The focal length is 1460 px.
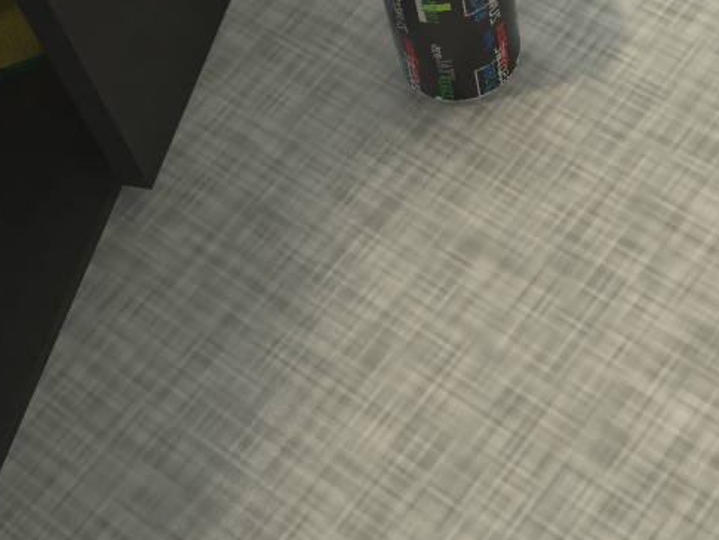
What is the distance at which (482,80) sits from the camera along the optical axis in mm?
603

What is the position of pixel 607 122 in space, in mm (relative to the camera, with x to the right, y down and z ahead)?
(102, -61, 599)

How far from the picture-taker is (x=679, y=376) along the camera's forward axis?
1.766 ft

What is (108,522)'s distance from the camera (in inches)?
21.65

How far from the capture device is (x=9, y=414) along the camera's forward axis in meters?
0.571

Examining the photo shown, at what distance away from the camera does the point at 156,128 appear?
24.13 inches

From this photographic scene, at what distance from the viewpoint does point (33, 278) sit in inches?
23.67

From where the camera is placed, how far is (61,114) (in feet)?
2.103

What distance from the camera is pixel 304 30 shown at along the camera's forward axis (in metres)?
0.651

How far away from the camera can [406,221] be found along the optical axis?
592mm
